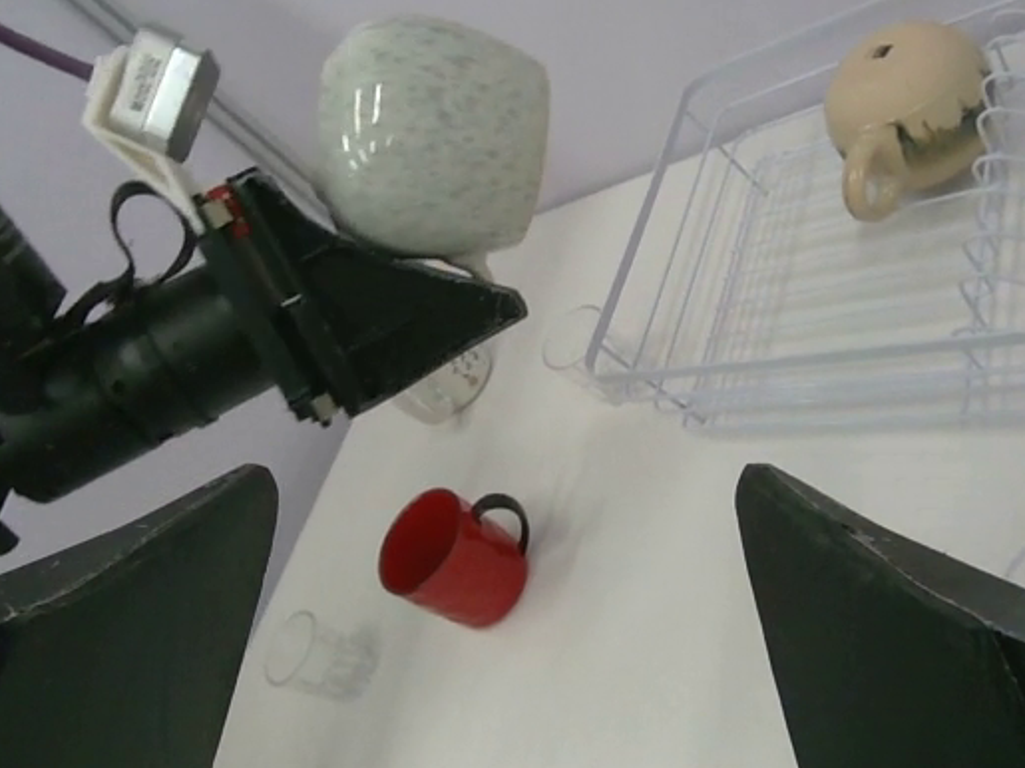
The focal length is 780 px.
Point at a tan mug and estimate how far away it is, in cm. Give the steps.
Position in the image: (906, 98)
Edge pixels: (891, 27), (928, 186)
Apparent span = √((928 - 891)² + (186 - 27)²) = 163 px
True span ≈ 10.7 cm
Distance = focal length × true span / apparent span = 780 × 10.7 / 163 = 51.2 cm
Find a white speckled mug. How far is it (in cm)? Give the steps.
Position in the image: (432, 108)
Edge pixels: (406, 255), (452, 22)
Apparent span = √((452 - 406)² + (255 - 22)²) = 237 px
True span ≈ 8.9 cm
Distance = focal length × true span / apparent span = 780 × 8.9 / 237 = 29.3 cm
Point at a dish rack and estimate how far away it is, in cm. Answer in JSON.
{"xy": [1004, 301], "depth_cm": 47.8}
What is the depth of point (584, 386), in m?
0.707
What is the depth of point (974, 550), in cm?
41.0
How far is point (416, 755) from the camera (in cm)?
59.2
